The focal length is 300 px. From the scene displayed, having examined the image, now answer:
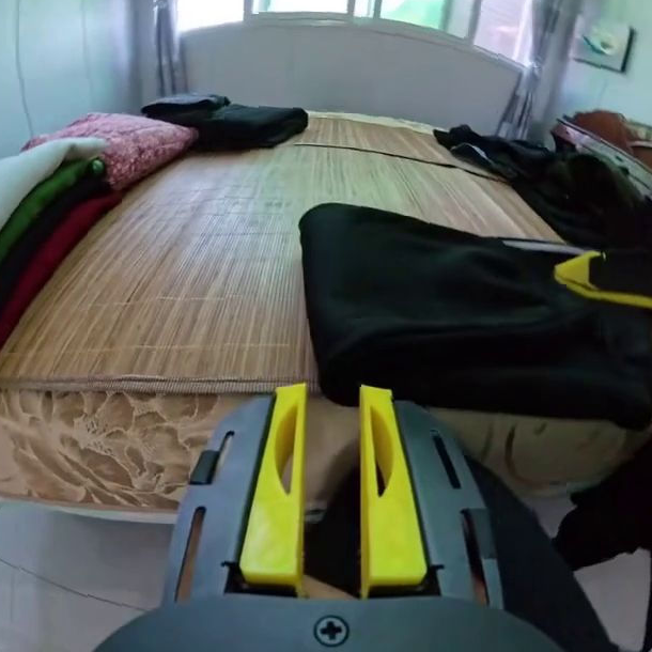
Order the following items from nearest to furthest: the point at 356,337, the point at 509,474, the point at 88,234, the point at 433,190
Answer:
the point at 356,337 < the point at 509,474 < the point at 88,234 < the point at 433,190

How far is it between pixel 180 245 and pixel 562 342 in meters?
0.51

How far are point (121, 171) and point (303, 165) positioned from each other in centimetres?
42.1

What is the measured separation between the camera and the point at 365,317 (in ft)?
0.81

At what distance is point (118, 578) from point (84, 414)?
76.7cm

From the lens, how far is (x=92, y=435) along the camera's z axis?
0.24 metres

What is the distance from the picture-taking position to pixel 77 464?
24.3cm

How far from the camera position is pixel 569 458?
0.942 ft

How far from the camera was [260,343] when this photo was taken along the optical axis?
284 millimetres

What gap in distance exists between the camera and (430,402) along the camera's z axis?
250 millimetres

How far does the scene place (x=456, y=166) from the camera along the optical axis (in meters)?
0.89

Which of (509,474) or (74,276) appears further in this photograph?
(74,276)

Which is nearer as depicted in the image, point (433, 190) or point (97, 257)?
point (97, 257)

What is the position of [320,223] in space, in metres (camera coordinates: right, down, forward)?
(-0.007, -0.118, 0.342)

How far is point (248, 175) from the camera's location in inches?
25.43

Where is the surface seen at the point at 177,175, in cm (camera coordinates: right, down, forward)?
(-36.3, -39.2, 67.5)

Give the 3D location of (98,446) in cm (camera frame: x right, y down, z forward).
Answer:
(-23.7, 10.9, 24.0)

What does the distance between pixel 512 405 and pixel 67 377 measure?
454 mm

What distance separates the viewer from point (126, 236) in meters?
0.45

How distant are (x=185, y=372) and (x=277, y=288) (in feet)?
0.47

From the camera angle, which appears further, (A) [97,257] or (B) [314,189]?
(B) [314,189]

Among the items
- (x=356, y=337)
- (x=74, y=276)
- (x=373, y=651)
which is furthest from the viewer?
(x=74, y=276)

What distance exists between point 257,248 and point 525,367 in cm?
35.8
